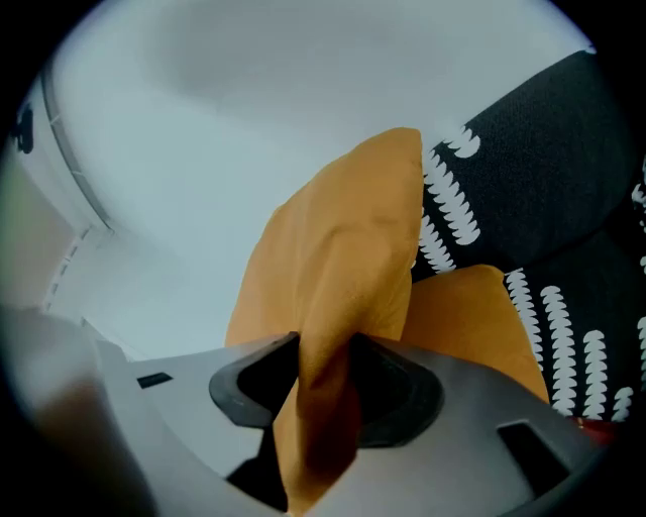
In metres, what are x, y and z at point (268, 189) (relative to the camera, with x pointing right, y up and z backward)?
(-0.145, 0.183, -0.359)

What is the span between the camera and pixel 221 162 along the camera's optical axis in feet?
1.002

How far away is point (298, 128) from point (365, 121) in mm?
124

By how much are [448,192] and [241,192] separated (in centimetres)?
48.2

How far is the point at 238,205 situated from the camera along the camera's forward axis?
41.9cm

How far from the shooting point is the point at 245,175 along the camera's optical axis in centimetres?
33.2

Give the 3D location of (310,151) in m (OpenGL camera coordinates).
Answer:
(-0.029, 0.217, -0.266)

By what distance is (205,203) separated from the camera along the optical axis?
0.437m

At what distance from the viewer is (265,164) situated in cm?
30.2

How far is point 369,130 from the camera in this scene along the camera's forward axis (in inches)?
8.38

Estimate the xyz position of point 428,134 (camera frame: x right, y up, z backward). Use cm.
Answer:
(17.7, 21.5, -18.7)

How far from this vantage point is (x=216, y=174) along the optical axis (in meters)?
0.337

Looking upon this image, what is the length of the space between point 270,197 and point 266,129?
0.562ft

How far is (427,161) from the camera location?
0.203 meters

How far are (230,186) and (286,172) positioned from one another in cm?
18.7

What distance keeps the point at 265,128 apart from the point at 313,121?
0.325 ft

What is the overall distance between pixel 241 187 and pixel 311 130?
9.69 inches

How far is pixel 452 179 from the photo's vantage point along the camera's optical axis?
7.28 inches
